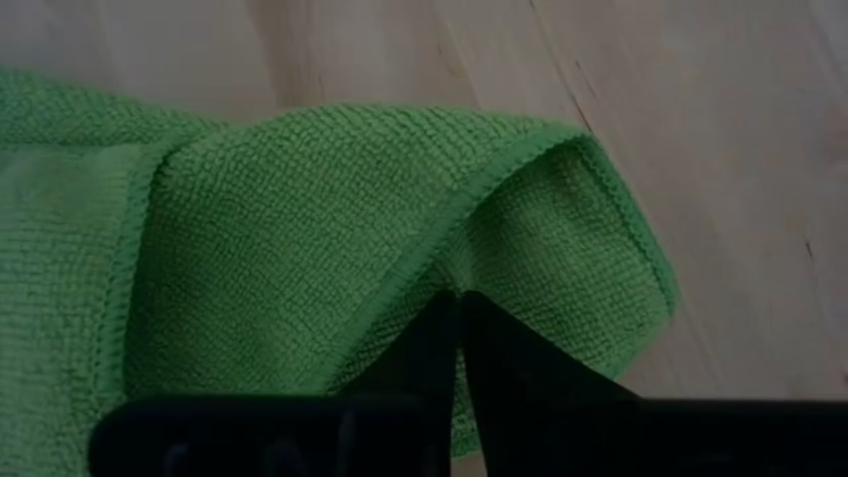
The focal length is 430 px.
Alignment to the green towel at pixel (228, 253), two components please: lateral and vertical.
Left by 2.3 inches, up by 0.7 inches
